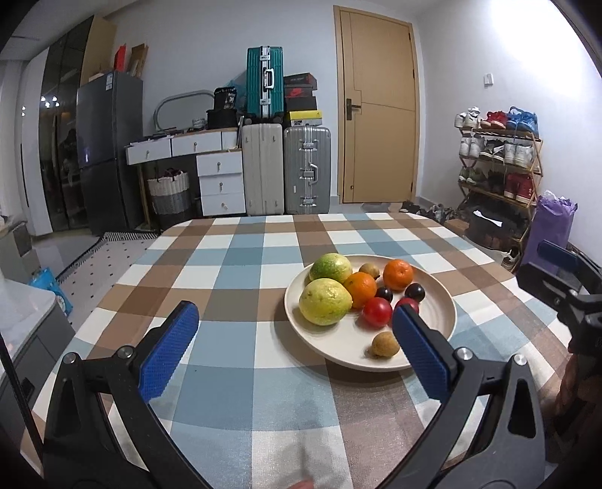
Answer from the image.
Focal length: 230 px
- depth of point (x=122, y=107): 131.4 centimeters
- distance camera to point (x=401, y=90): 190.2 centimeters
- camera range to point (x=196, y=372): 17.2 centimeters
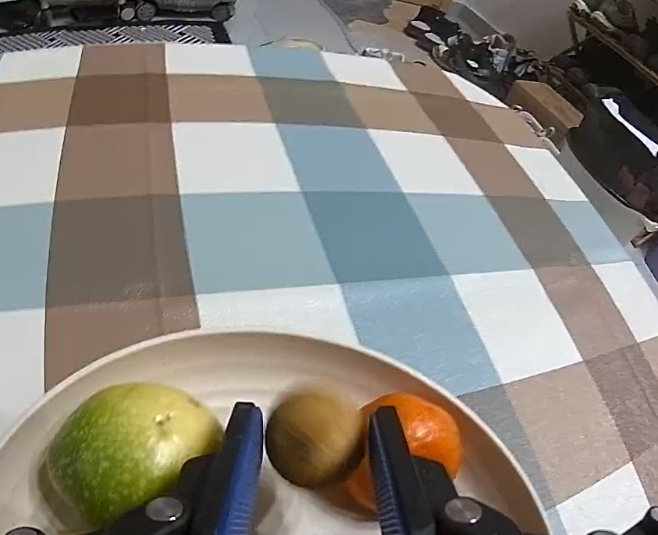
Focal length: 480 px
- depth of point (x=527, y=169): 35.7 centimeters
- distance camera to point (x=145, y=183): 23.2 centimeters
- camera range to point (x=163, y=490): 10.3 centimeters
